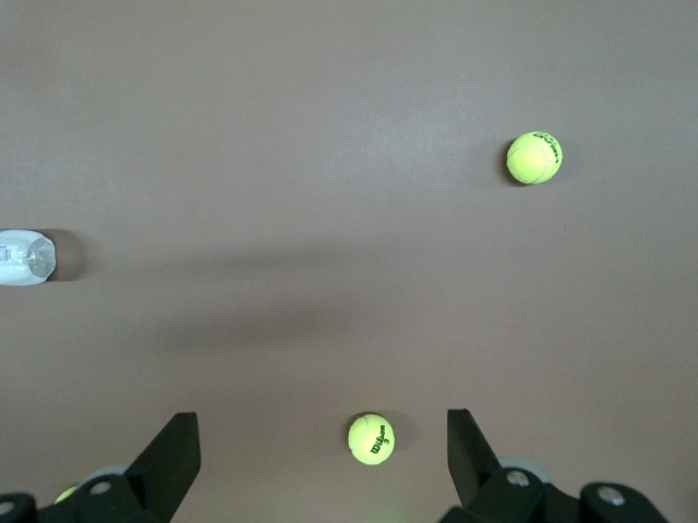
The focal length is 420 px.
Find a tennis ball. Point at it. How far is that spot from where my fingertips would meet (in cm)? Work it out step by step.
Where the fingertips would meet: at (323, 416), depth ≈ 16.4 cm
Tennis ball: at (534, 157), depth ≈ 52.5 cm
Ahead = object depth - fingertip depth = 52.5 - 16.4 = 36.1 cm
Right of the fingertips ≈ 24.0 cm
Down from the fingertips ≈ -19.2 cm
Total distance = √(ahead² + right² + down²) = √(36.1² + 24.0² + (-19.2)²) = 47.4 cm
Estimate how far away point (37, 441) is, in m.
0.66
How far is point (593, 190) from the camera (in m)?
0.58
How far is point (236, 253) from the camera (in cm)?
60.2
